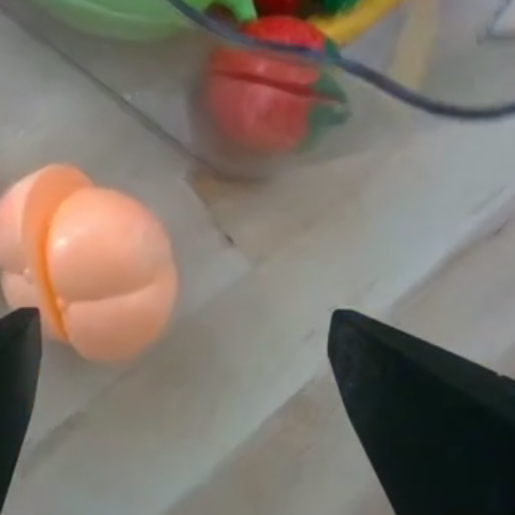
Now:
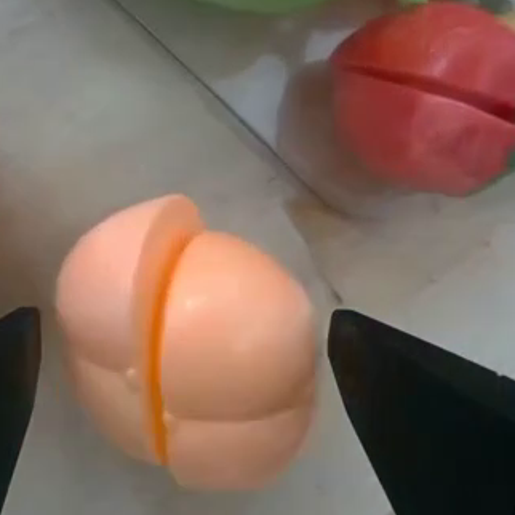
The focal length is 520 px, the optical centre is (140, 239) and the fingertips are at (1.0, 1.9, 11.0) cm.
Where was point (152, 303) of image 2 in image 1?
[39, 231]
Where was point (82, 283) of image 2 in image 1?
out of view
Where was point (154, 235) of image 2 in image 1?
[37, 189]
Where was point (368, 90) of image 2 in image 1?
[223, 86]
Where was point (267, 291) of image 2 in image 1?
[119, 218]
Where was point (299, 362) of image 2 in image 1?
[146, 258]
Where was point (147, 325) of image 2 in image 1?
[36, 244]
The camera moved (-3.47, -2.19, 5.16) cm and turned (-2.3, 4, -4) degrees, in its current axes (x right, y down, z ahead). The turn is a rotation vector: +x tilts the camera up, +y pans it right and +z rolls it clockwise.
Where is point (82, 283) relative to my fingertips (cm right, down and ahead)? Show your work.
In image 1: out of view, so can't triangulate
Depth by eye ≈ 9.6 cm
Right of the camera = (x − centre x) × depth ÷ focal length = (82 − 140) × 9.6 ÷ 520 = -1.1 cm
Down from the camera = (y − centre y) × depth ÷ focal length = (283 − 239) × 9.6 ÷ 520 = 0.8 cm
Offset = (right, down, depth) − fingertips = (-1.1, 0.8, 9.6) − (1.0, 1.9, 11.0) = (-2.1, -1.1, -1.4) cm
Would the fingertips close on that exact spot? maybe
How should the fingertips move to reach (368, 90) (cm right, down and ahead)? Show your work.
In image 1: (223, 86)
Lens distortion: small
Without the rotation = (223, 86) rotated by (2.3, -4, 4) degrees = (198, 70)
Parallax in x = 198 − 368 = -170 px
Pixels from centre = 198 − 140 = 58 px
Depth = (focal length × move right − pixels from centre × move ahead) ÷ parallax = (520 × (-3.47) − 58 × 5.16) ÷ (-170) = (-1804.4 − 299.28) ÷ (-170) = -2103.68 ÷ (-170) = 12.4 cm
Right of the camera = (x − centre x) × depth ÷ focal length = (368 − 140) × 12.4 ÷ 520 = 5.4 cm
Down from the camera = (y − centre y) × depth ÷ focal length = (90 − 239) × 12.4 ÷ 520 = -3.6 cm
Offset = (right, down, depth) − fingertips = (5.4, -3.6, 12.4) − (1.0, 1.9, 11.0) = (4.4, -5.5, 1.4) cm
Would the fingertips close on that exact spot? no
